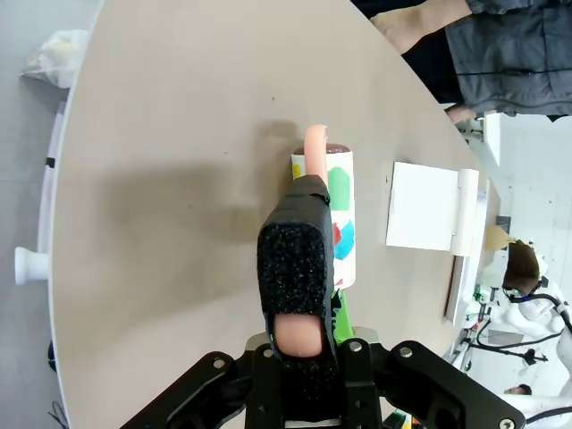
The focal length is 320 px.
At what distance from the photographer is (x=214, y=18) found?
0.536ft

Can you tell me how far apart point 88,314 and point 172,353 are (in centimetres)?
6.0

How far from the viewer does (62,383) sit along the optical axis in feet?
0.403

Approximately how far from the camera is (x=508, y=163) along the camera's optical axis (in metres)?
3.506

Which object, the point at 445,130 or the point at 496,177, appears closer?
the point at 445,130

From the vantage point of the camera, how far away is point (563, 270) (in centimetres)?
289.1

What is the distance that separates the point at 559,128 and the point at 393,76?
4313 millimetres

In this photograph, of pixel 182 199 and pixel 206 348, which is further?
pixel 206 348

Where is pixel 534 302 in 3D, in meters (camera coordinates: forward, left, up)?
(0.984, -0.933, -0.277)

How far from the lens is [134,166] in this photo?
0.480 ft

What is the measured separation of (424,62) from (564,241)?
3835 mm

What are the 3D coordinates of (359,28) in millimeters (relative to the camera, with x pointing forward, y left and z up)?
(282, -69, 208)

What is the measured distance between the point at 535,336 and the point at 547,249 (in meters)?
2.076

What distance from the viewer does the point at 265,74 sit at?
0.201 metres

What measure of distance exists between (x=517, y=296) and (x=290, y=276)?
1.223 meters

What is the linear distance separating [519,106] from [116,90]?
0.725 m

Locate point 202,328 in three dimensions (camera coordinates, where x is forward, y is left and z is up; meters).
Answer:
(0.192, 0.057, -0.062)

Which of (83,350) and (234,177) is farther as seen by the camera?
(234,177)

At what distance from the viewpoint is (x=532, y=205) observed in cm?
326.9

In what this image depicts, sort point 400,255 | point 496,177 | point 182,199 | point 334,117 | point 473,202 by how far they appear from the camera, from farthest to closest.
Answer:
point 496,177, point 400,255, point 473,202, point 334,117, point 182,199

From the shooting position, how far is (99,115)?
127mm

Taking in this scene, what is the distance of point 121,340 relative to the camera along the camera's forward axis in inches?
5.92

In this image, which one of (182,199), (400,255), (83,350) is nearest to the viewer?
(83,350)
